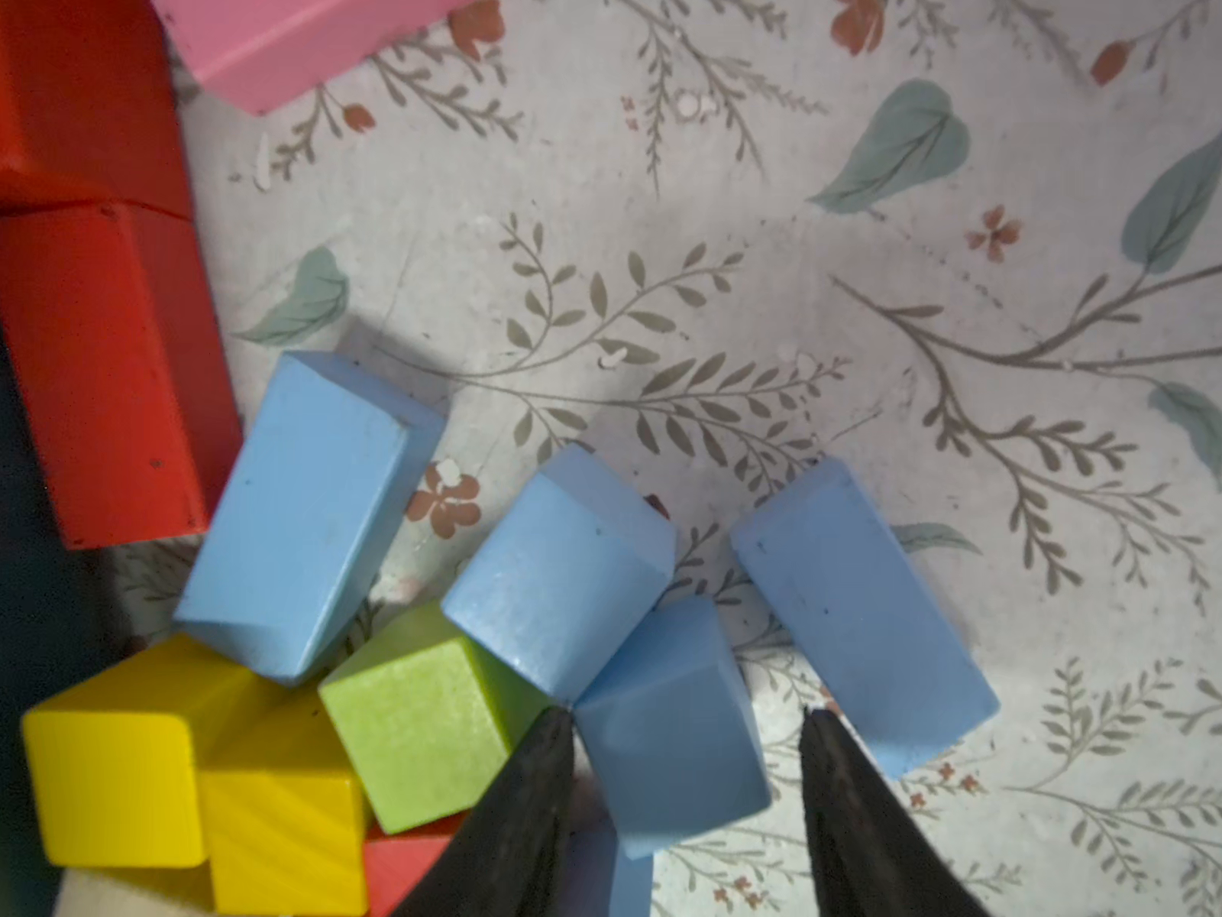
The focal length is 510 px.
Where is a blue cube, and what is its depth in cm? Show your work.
Pixel: (568, 571)
Edge pixels: (501, 522), (633, 627)
Size in pixels = √((633 - 501)² + (627 - 522)²) = 169 px
True size ≈ 3.0 cm
Distance from the camera = focal length · true size / size in pixels = 510 · 3.0 / 169 = 9.1 cm
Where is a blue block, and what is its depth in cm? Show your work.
Pixel: (339, 444)
Edge pixels: (237, 660), (370, 375)
Size in pixels = √((370 - 237)² + (660 - 375)²) = 315 px
True size ≈ 6.3 cm
Distance from the camera = focal length · true size / size in pixels = 510 · 6.3 / 315 = 10.2 cm
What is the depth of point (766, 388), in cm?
11.5
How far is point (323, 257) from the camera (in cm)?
11.1
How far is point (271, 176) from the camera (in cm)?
10.9
